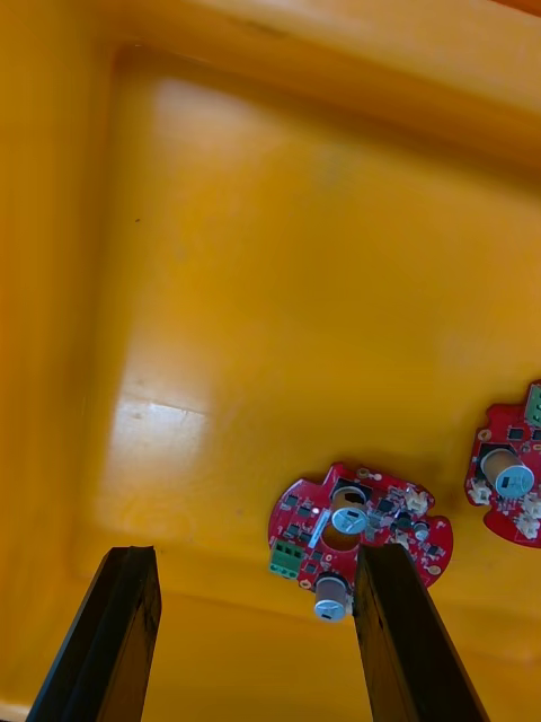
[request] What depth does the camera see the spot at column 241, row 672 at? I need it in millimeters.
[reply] 248 millimeters, roughly.
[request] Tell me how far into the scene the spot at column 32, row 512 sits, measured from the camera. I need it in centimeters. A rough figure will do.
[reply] The camera is 18 centimeters from the spot at column 32, row 512.
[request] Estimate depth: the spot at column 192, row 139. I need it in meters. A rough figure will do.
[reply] It's about 0.15 meters away.
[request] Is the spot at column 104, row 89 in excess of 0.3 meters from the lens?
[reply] no
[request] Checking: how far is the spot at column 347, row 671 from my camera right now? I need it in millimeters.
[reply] 263 millimeters or so.
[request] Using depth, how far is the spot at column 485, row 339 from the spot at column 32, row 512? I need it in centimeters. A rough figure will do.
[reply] Close to 20 centimeters.
